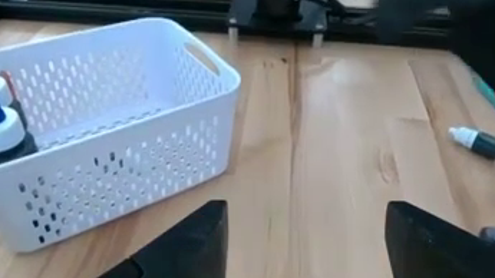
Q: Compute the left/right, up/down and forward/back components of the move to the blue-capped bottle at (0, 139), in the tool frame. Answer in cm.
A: Go 16.3 centimetres to the left, 3.2 centimetres down and 15.1 centimetres forward.
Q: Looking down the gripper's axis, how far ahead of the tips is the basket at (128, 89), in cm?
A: 33.1 centimetres in the pointing direction.
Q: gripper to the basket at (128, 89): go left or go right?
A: Hmm, left.
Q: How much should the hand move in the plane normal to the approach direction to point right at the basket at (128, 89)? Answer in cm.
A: In the gripper's frame, pointing the fingers straight at the basket at (128, 89) calls for a shift of 14.2 centimetres to the left and 4.5 centimetres down.
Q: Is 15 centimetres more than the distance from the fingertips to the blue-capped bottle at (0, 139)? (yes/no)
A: no
